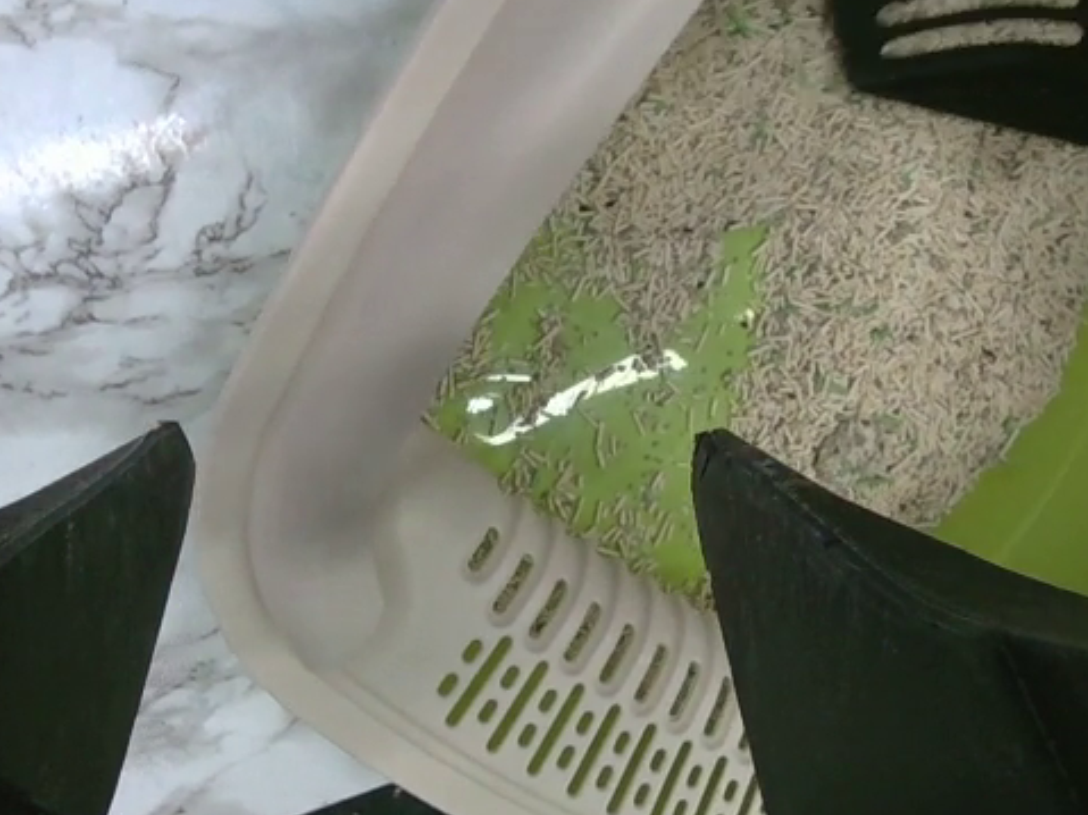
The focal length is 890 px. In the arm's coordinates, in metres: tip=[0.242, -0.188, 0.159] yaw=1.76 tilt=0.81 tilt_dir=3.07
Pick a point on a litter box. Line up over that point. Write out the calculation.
Litter box: pixel (457, 639)
Spot straight below the gripper: (400, 411)
Error right in the picture ≈ 0.016 m
Error up in the picture ≈ -0.060 m
Picture right, in the arm's axes = (cos(yaw), sin(yaw)) = (cos(1.76), sin(1.76)) = (-0.188, 0.982)
Picture up, in the arm's axes = (-sin(yaw), cos(yaw)) = (-0.982, -0.188)
Move = error right × picture right + error up × picture up = 0.016 × (-0.188, 0.982) + (-0.060) × (-0.982, -0.188) = (0.056, 0.027) m
Goal = tip + move = (0.242, -0.188) + (0.056, 0.027) = (0.298, -0.161) m
Length of the move = √(0.056² + 0.027²) = 0.062 m
Lined up before the move (within 0.02 m)? 0.062 ≥ 0.02, so no
